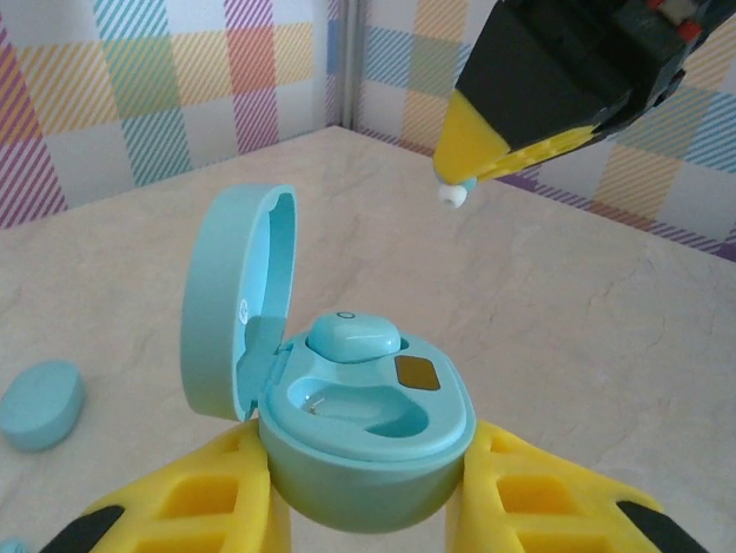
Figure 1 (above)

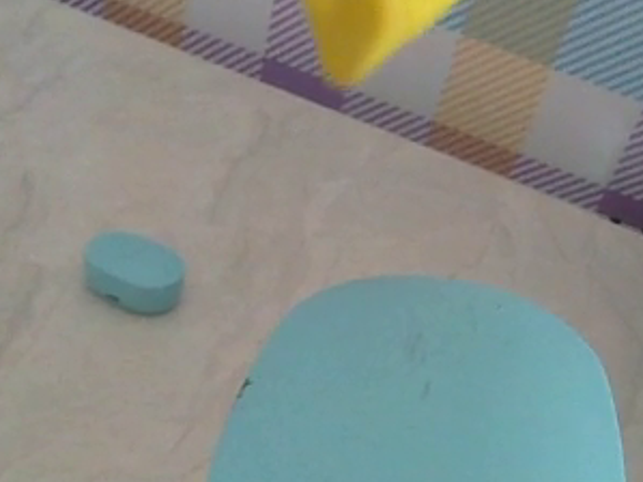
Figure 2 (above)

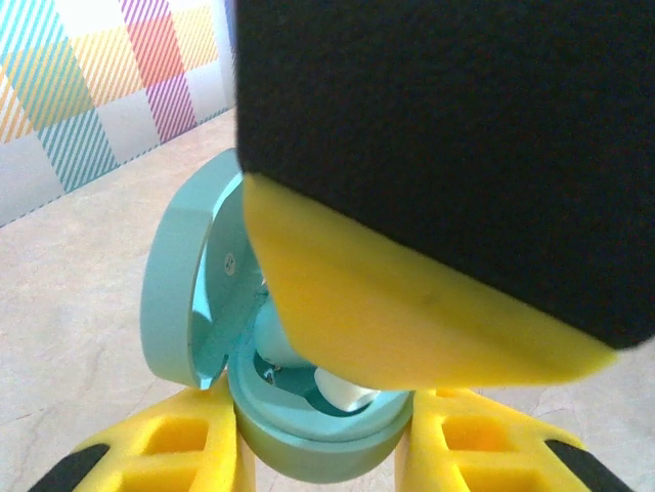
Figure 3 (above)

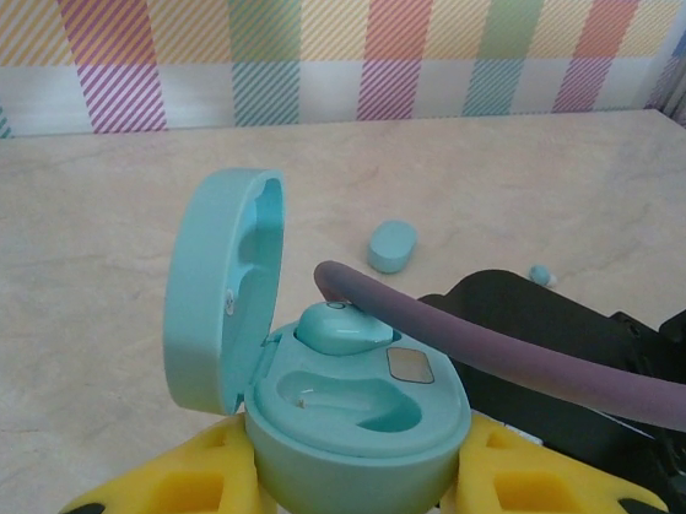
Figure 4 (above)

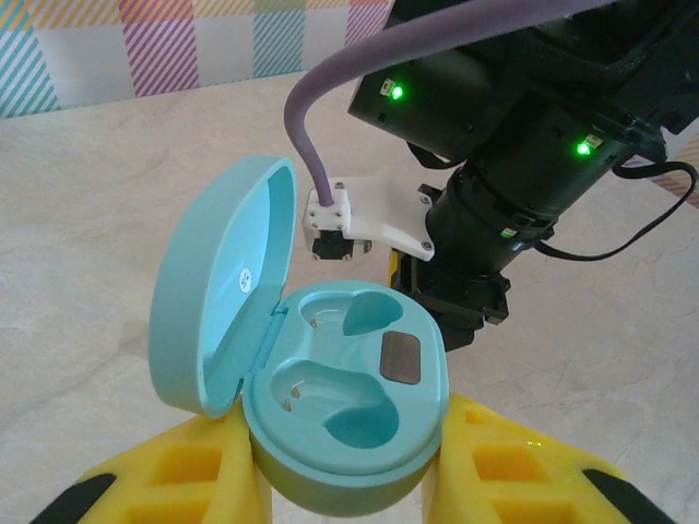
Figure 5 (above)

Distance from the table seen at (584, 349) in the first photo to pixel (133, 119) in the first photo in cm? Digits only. 57.4
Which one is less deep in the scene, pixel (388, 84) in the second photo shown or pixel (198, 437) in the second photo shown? pixel (198, 437) in the second photo shown
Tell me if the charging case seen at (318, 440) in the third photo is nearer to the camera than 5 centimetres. No.
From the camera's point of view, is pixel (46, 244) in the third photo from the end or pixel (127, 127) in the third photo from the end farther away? pixel (127, 127) in the third photo from the end
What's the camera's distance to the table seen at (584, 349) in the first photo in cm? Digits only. 40.3
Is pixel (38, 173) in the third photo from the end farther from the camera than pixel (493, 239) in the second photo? No.
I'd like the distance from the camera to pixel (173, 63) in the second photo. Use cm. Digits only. 75.4
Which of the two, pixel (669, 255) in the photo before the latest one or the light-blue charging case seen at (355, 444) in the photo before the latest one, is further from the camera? pixel (669, 255) in the photo before the latest one
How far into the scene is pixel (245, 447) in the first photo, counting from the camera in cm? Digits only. 7.6
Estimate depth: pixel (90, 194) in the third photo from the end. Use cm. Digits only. 52.8
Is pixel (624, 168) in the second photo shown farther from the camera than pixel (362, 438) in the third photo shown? Yes.
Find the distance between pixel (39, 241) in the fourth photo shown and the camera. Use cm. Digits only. 45.5
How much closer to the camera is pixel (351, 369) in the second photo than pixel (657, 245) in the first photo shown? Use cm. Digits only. 48.2
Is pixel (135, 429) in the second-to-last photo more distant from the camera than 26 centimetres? Yes.
